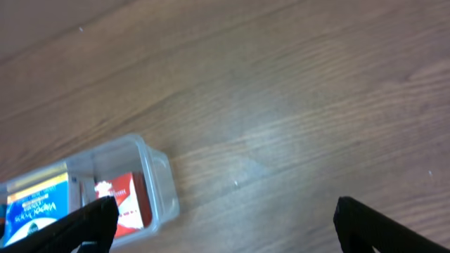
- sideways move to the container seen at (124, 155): Left by 0.159 meters
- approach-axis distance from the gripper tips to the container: 0.237 meters
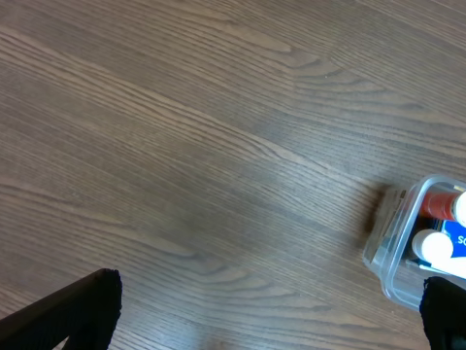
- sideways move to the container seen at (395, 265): Right by 0.118 meters
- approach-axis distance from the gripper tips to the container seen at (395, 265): 0.157 meters
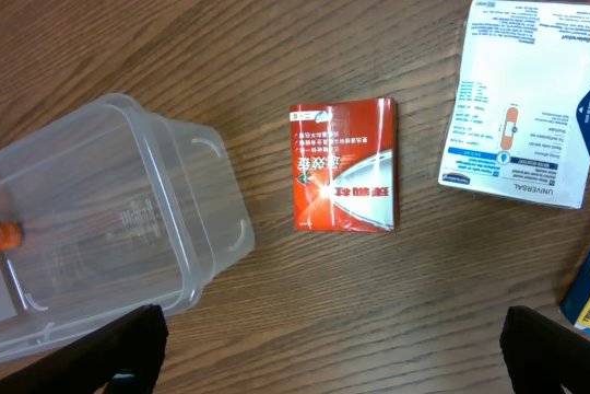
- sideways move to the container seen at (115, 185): Left by 0.203 meters
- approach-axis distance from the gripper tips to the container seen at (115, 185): 0.232 meters
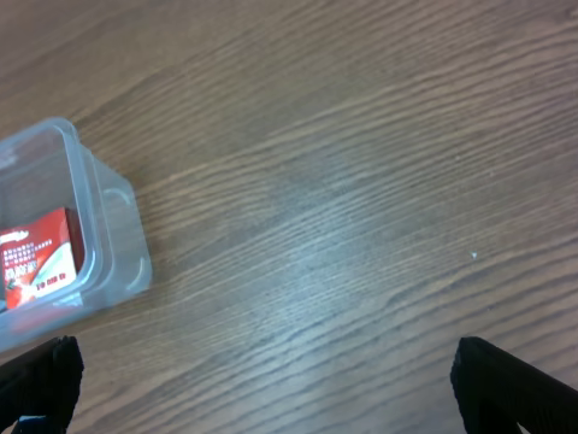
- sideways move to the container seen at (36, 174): Left by 0.191 meters
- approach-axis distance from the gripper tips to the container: 0.239 meters
